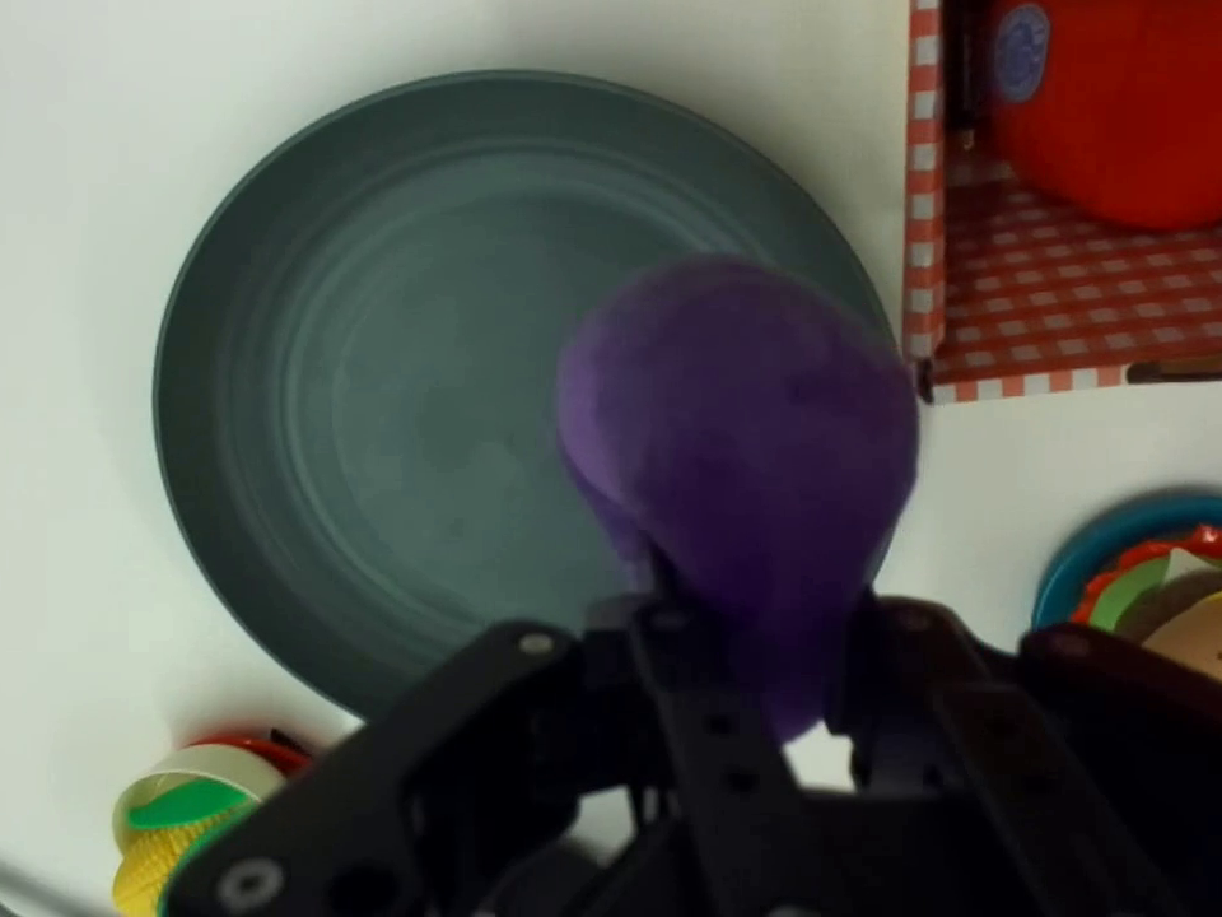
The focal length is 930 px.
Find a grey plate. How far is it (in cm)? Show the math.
Location: (406, 256)
Edges: (215, 588), (708, 122)
Apparent size = √((708 - 215)² + (588 - 122)²) = 678 px
Physical size ≈ 23.8 cm
Distance from the camera = focal length × physical size / apparent size = 930 × 23.8 / 678 = 32.6 cm
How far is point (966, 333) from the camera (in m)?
0.243
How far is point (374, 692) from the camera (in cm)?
36.6
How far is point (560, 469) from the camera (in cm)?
34.5
